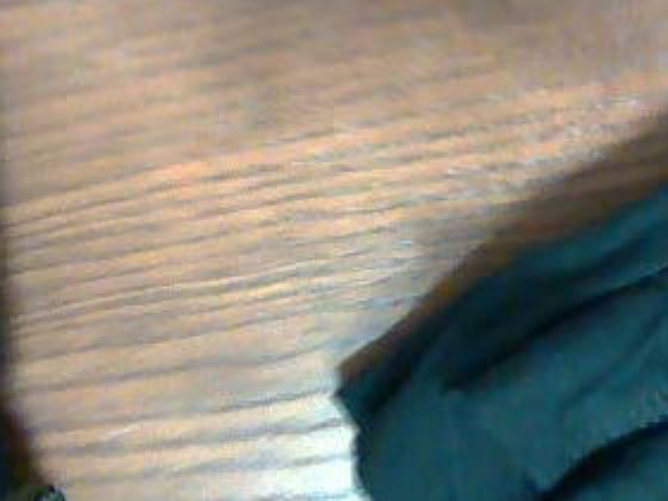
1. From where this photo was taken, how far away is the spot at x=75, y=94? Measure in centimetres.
I'd estimate 22.5 centimetres.
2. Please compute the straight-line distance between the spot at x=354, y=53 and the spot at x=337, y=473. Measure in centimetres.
11.7 centimetres or so.
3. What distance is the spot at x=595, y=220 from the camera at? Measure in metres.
0.202 metres.
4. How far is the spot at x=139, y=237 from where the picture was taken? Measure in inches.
I'd estimate 8.9 inches.
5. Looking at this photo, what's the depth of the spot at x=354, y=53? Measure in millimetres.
That's 209 millimetres.
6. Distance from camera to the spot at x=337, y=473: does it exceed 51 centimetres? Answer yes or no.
No.
